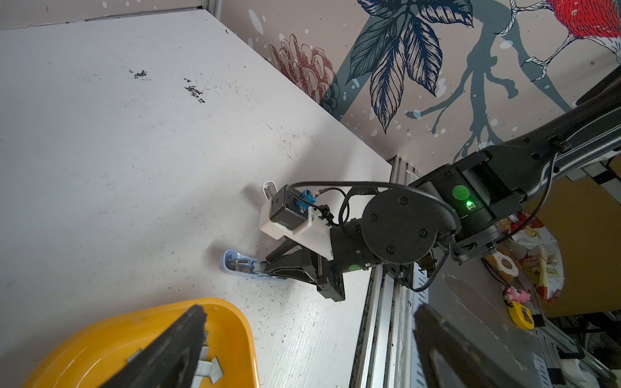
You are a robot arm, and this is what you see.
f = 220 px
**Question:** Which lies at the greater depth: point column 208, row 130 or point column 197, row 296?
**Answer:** Point column 208, row 130

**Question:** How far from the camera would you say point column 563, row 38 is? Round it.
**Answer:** 17 inches

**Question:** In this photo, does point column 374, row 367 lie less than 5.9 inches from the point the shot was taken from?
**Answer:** No

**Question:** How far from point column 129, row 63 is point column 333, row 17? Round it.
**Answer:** 18 inches

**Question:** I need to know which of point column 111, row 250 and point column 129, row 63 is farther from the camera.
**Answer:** Point column 129, row 63

